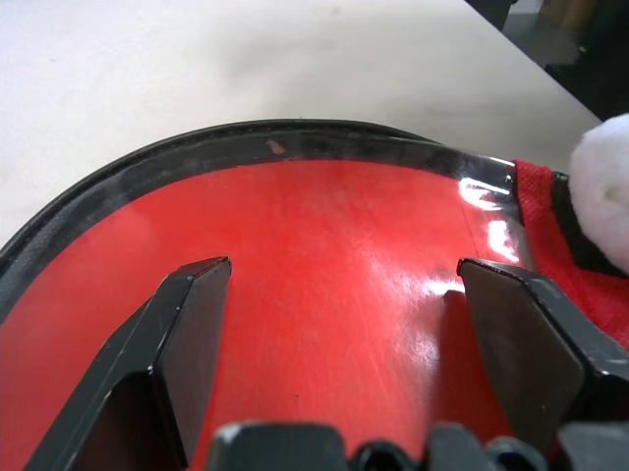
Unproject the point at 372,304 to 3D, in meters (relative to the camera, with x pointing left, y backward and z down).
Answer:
(-0.016, -0.106, 0.019)

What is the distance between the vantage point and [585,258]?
10.6 cm

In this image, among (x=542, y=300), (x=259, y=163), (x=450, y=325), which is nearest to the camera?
(x=542, y=300)

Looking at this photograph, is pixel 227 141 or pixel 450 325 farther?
pixel 227 141

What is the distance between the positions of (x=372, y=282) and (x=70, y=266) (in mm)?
86

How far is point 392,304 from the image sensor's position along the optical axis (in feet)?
0.348

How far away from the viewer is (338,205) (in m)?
0.128

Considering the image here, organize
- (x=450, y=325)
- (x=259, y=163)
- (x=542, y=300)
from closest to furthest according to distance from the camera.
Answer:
(x=542, y=300) < (x=450, y=325) < (x=259, y=163)

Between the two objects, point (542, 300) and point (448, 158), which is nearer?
point (542, 300)

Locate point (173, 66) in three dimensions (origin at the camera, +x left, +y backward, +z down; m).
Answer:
(0.079, -0.216, -0.095)

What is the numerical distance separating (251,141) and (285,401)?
93mm

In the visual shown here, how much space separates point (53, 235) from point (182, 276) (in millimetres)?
62

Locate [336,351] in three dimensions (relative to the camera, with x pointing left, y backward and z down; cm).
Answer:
(-0.6, -9.8, 2.9)

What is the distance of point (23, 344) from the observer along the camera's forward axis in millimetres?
95

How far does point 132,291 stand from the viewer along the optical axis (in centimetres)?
10.6

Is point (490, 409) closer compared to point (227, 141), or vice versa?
point (490, 409)

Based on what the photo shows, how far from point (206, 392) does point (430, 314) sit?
0.060 m

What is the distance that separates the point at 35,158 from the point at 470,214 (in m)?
0.171

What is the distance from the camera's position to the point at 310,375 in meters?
0.094

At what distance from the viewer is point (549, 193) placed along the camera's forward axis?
4.84 inches

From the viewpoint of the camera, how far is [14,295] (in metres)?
0.103

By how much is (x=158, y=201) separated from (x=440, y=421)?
103mm

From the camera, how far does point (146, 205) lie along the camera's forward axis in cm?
12.4
